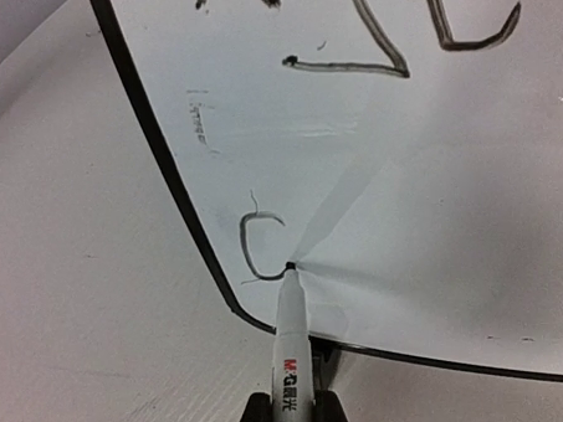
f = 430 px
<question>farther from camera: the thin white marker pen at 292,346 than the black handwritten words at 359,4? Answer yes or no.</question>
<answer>Yes.</answer>
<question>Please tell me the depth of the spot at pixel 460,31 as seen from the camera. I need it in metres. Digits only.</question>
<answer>0.068</answer>
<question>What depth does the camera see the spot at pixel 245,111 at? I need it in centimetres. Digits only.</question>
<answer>9.9</answer>
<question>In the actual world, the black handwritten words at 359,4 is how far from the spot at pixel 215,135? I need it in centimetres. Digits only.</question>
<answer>5.2</answer>
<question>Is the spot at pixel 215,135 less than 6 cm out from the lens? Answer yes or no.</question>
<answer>No.</answer>
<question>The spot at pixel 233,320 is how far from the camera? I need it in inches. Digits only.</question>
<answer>8.4</answer>
